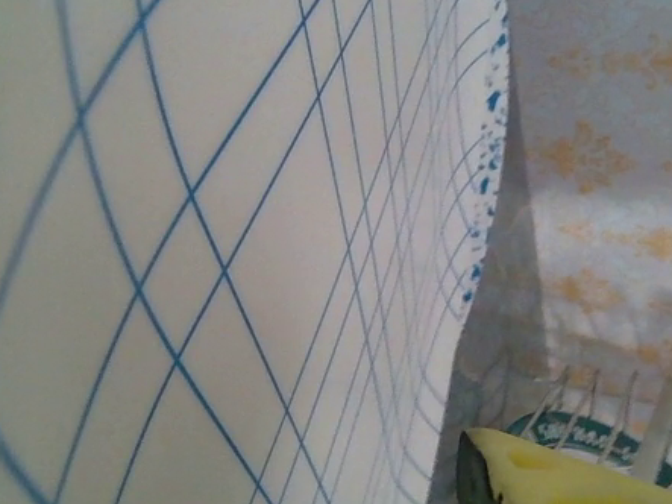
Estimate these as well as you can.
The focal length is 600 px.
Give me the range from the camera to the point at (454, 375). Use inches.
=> 14.4
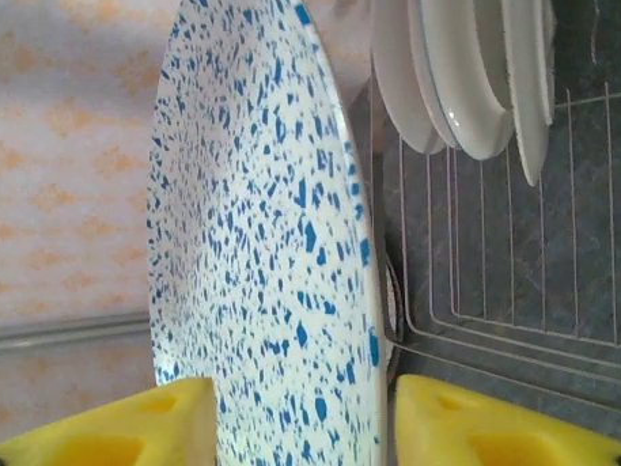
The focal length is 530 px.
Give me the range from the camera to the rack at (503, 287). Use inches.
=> 20.6
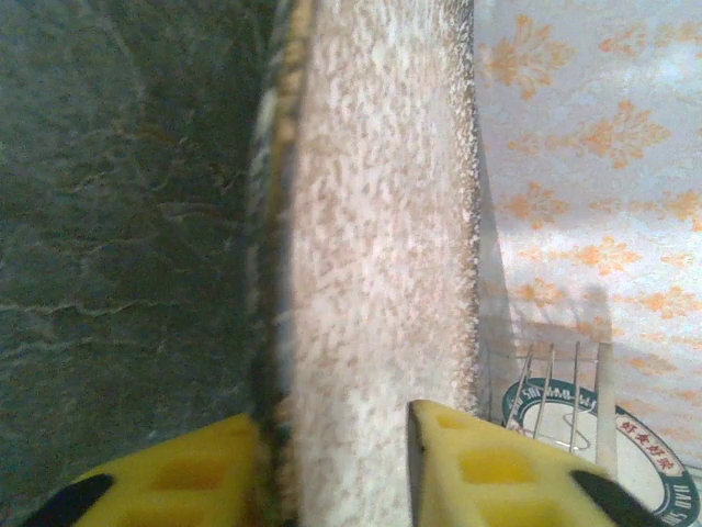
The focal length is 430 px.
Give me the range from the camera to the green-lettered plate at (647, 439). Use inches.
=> 17.6
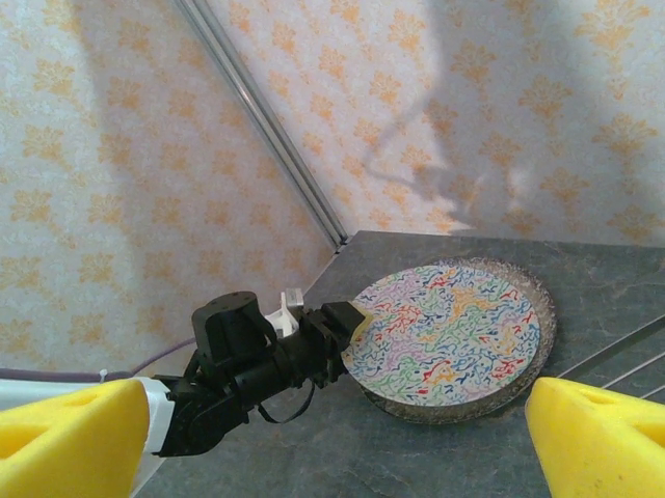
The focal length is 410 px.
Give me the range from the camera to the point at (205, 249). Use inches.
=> 29.5
